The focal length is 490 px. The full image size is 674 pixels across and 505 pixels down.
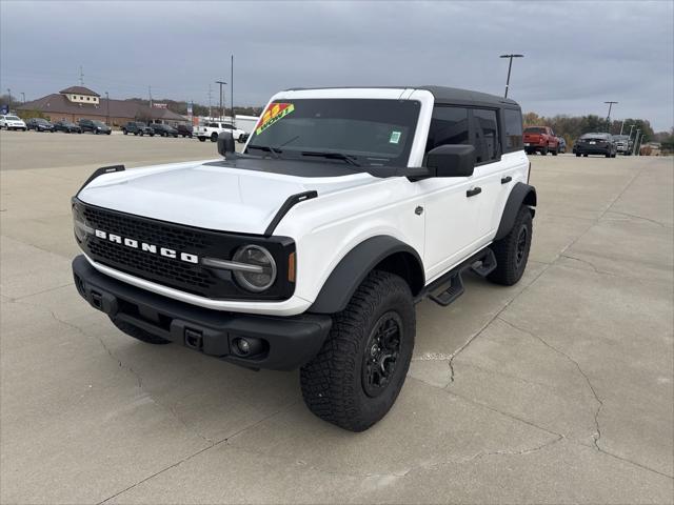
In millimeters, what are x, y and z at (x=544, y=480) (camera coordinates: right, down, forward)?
(1012, 1109, 2359)

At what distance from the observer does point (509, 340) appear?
3889mm

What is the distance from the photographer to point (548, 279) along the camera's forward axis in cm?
553

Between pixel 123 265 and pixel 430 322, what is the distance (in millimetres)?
2544

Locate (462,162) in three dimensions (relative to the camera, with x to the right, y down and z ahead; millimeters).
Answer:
(699, -500, 2693)

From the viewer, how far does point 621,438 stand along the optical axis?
8.87 ft

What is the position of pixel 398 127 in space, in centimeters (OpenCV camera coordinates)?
(41, -83, 324)

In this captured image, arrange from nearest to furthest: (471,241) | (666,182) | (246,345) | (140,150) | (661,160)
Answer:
1. (246,345)
2. (471,241)
3. (666,182)
4. (140,150)
5. (661,160)

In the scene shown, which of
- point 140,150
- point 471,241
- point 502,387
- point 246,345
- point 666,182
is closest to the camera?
point 246,345

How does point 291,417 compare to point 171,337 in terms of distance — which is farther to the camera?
point 291,417

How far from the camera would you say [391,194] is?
2.71m

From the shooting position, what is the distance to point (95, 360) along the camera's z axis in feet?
11.0

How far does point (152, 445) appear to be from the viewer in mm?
2525

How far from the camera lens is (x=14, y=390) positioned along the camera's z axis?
9.77 ft

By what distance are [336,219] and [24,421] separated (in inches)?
81.9

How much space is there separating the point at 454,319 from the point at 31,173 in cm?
1253

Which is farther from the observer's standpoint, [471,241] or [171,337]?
[471,241]

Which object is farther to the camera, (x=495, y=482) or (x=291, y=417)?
(x=291, y=417)

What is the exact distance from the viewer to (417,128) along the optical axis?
10.5ft

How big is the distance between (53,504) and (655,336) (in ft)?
14.4

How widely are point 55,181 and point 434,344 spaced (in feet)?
35.5

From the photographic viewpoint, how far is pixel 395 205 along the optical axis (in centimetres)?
274

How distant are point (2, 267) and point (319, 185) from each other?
4449mm
